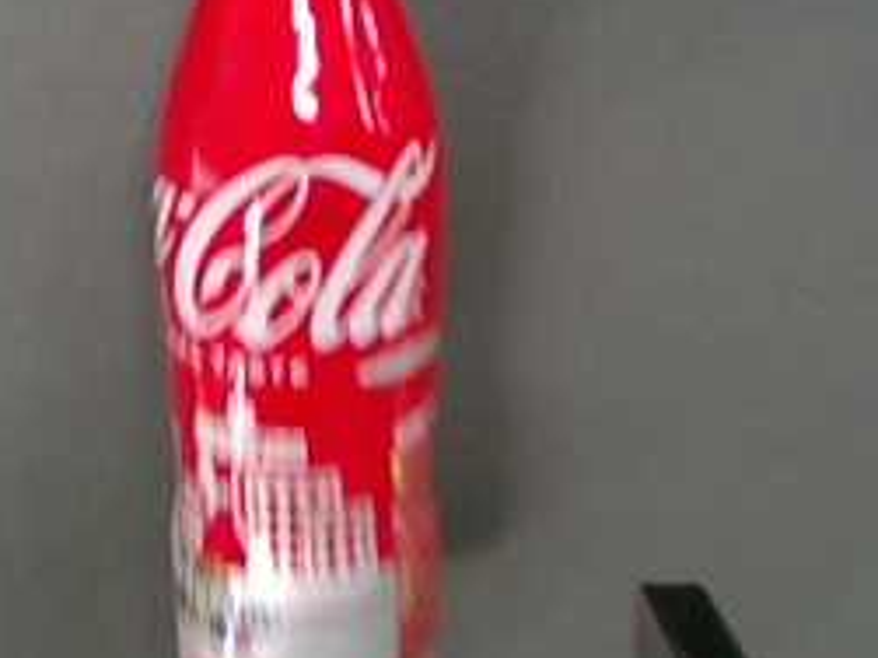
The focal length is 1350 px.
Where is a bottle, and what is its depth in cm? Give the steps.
Location: (302, 257)
Edge pixels: (155, 227), (445, 227)
Size in pixels = 445 - 155 = 290 px
Physical size ≈ 4.7 cm
Depth = focal length * physical size / size in pixels = 1350 * 4.7 / 290 = 21.9 cm
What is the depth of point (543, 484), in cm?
28.5
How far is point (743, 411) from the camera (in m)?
0.283
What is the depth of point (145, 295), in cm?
27.0
